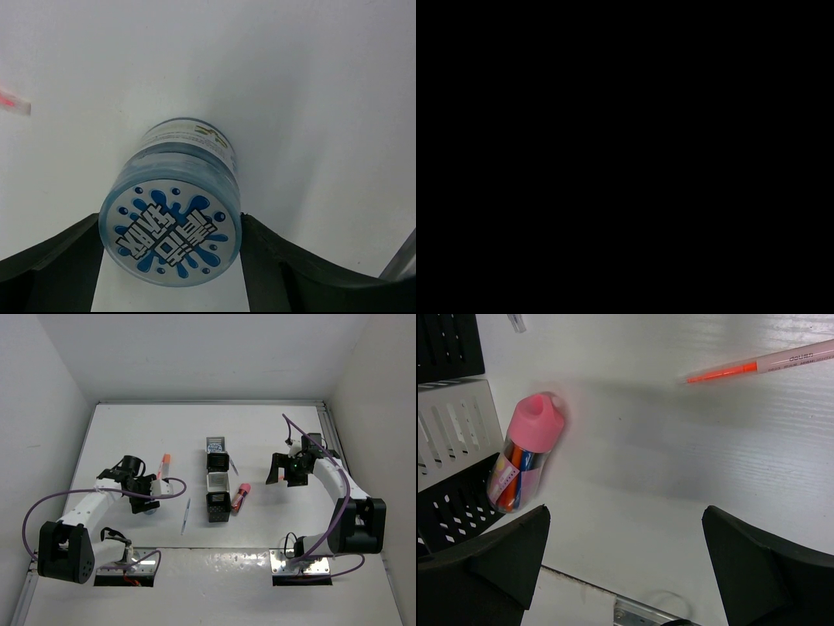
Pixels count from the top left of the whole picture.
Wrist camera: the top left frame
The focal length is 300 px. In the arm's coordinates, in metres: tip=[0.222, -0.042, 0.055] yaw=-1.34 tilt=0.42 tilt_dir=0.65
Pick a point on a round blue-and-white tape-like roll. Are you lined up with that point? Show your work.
Round blue-and-white tape-like roll: at (170, 231)
Where the gripper would land: (169, 222)
Offset right in the picture ≈ 0.004 m
Offset up in the picture ≈ 0.008 m (measured in the arm's xy plane; from this camera angle, the point appears below the landing spot)
Picture right, in the arm's axes = (cos(yaw), sin(yaw)) = (cos(-1.34), sin(-1.34)) = (0.229, -0.973)
Picture up, in the arm's axes = (-sin(yaw), cos(yaw)) = (0.973, 0.229)
Move = offset right × picture right + offset up × picture up = 0.004 × (0.229, -0.973) + 0.008 × (0.973, 0.229) = (0.009, -0.002) m
Target = tip + move = (0.222, -0.042) + (0.009, -0.002) = (0.231, -0.044) m
Distance to move = √(0.009² + (-0.002)²) = 0.009 m
Lined up (within 0.02 m)? 0.009 < 0.02, so yes
